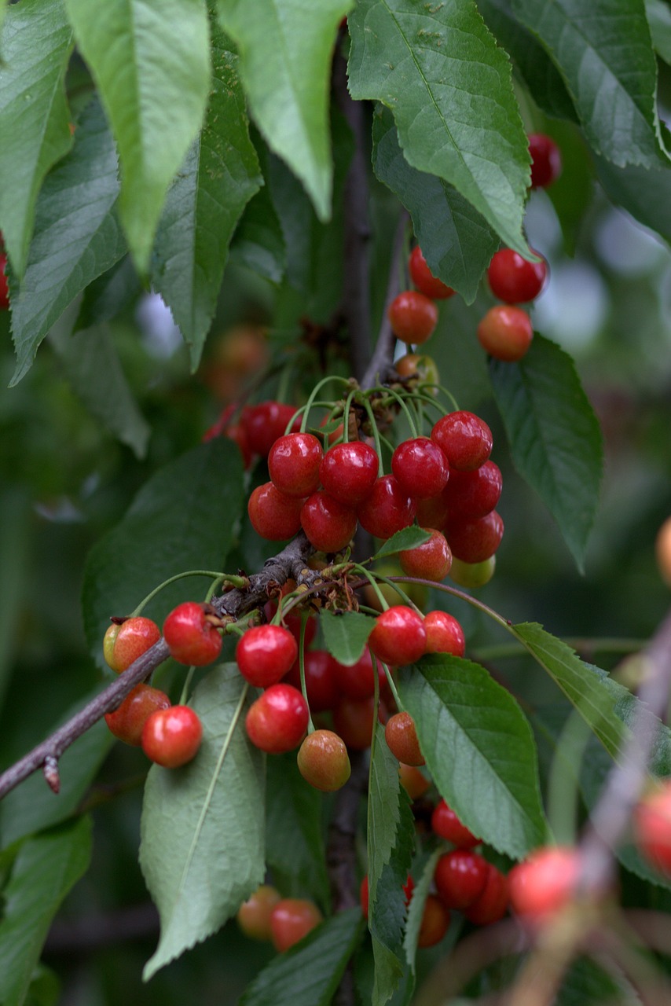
How wide is the cherry at (544, 883), for grasping purposes? Use centimetres.

1.7 cm.

Width of the red cherry at (278, 719) please. Use centimetres.

2.0 cm.

Grasp planning: width of the ripening cherry at (172, 736)? Use centimetres.

1.8 cm.

